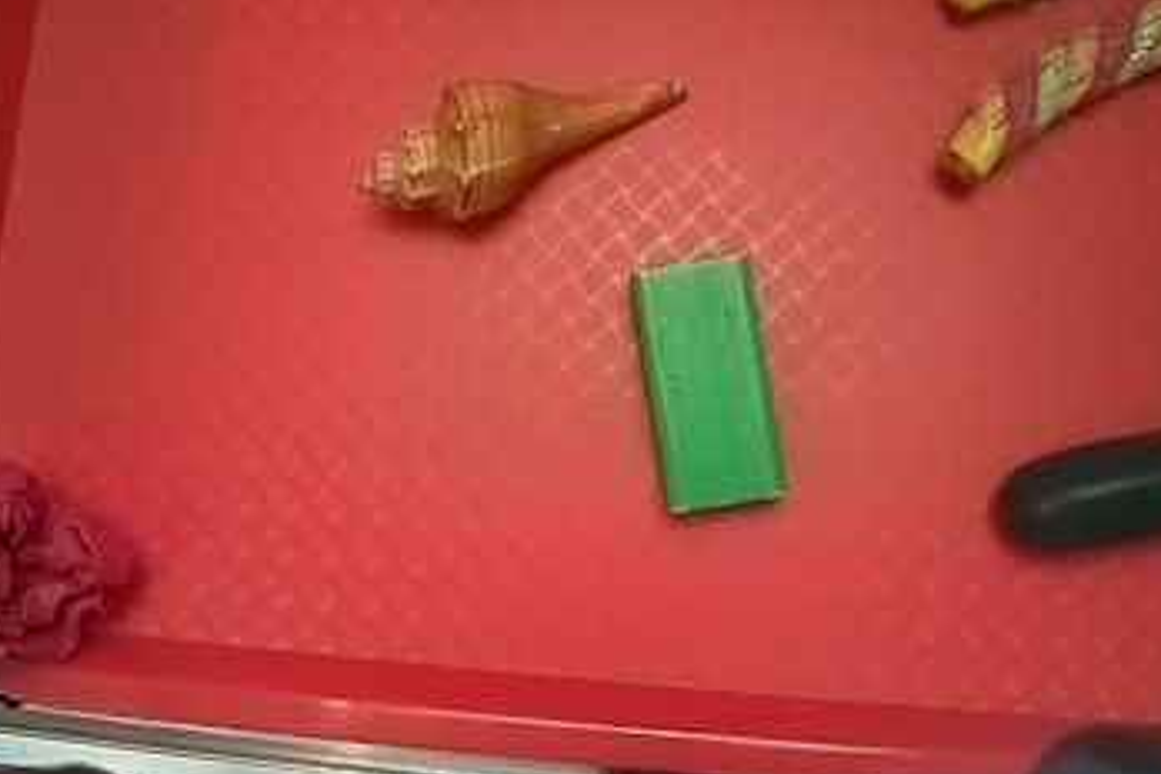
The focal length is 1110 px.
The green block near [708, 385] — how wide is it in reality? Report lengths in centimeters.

3.0

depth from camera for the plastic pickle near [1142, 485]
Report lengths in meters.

0.265

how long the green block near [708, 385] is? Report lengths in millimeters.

62

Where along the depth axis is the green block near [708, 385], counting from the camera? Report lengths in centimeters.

27.4

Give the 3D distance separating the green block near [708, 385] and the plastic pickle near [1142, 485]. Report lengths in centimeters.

10.9

